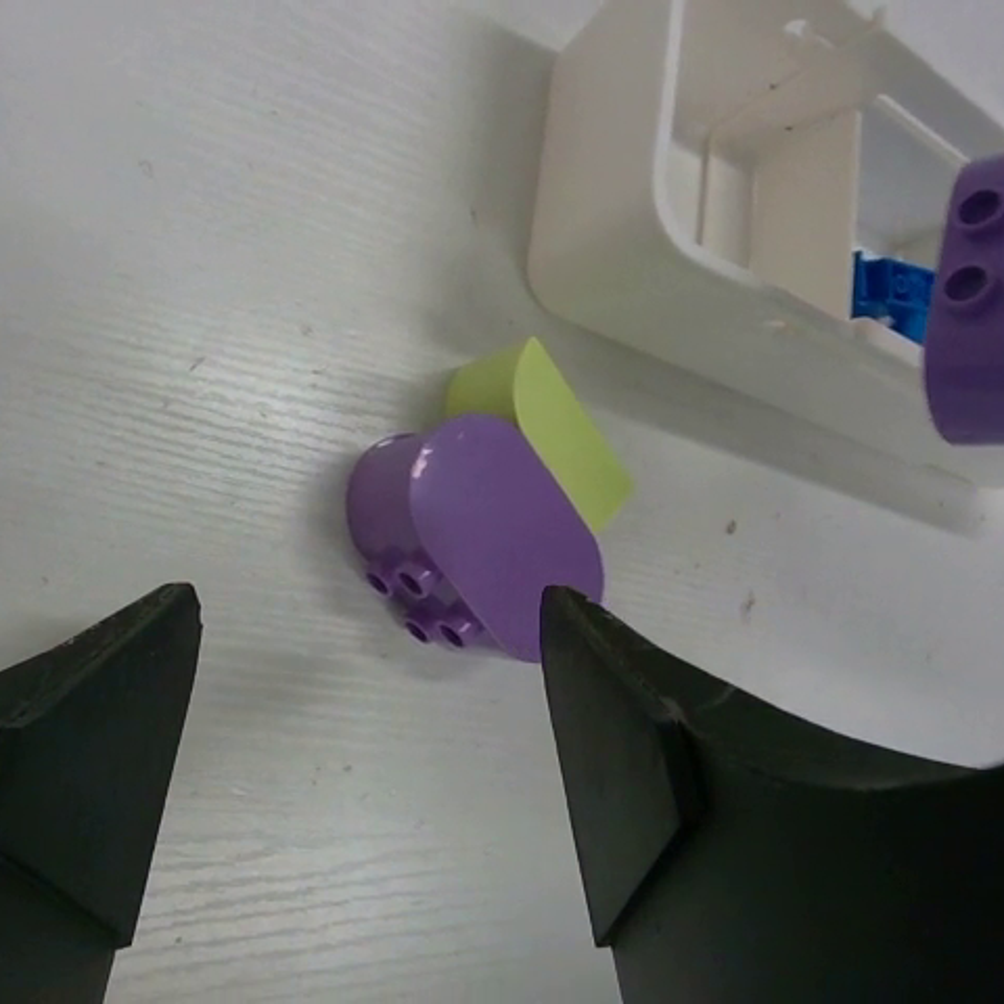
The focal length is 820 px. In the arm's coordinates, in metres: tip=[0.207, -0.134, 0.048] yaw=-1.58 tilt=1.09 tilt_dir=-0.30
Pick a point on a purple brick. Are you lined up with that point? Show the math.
Purple brick: at (1000, 346)
Going straight down, the gripper lands at: (289, 607)
Gap right in the picture ≈ 0.099 m
Gap up in the picture ≈ 0.046 m
Picture right, in the arm's axes = (cos(yaw), sin(yaw)) = (cos(-1.58), sin(-1.58)) = (-0.009, -1.000)
Picture up, in the arm's axes = (-sin(yaw), cos(yaw)) = (1.000, -0.009)
Move = gap right · picture right + gap up · picture up = 0.099 · (-0.009, -1.000) + 0.046 · (1.000, -0.009) = (0.045, -0.099) m
Target = tip + move = (0.207, -0.134) + (0.045, -0.099) = (0.252, -0.233) m
Distance to move = √(0.045² + (-0.099)²) = 0.109 m
Lined up (within 0.02 m)? 0.109 ≥ 0.02, so no
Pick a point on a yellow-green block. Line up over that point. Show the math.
Yellow-green block: at (517, 385)
Going straight down, the gripper lands at: (289, 607)
Gap right in the picture ≈ 0.044 m
Gap up in the picture ≈ 0.050 m
Picture right, in the arm's axes = (cos(yaw), sin(yaw)) = (cos(-1.58), sin(-1.58)) = (-0.009, -1.000)
Picture up, in the arm's axes = (-sin(yaw), cos(yaw)) = (1.000, -0.009)
Move = gap right · picture right + gap up · picture up = 0.044 · (-0.009, -1.000) + 0.050 · (1.000, -0.009) = (0.050, -0.044) m
Target = tip + move = (0.207, -0.134) + (0.050, -0.044) = (0.257, -0.178) m
Distance to move = √(0.050² + (-0.044)²) = 0.067 m
Lined up already (within 0.02 m)? 0.067 ≥ 0.02, so no
